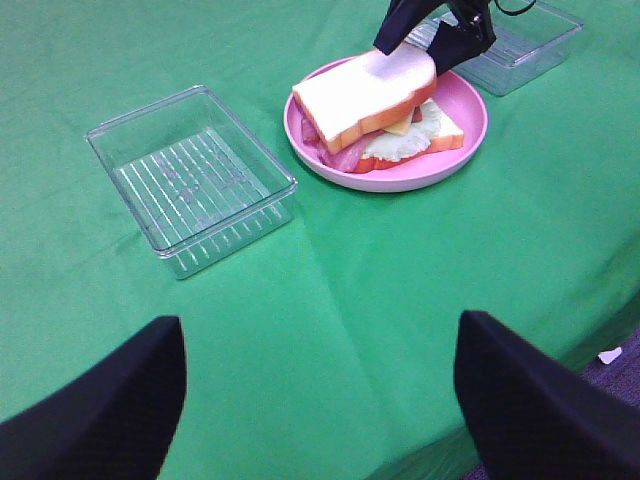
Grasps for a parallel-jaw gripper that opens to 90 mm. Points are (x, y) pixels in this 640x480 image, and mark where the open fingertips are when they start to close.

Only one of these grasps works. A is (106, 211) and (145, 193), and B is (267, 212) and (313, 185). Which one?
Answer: A

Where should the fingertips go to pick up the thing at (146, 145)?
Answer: [[227, 164], [272, 143]]

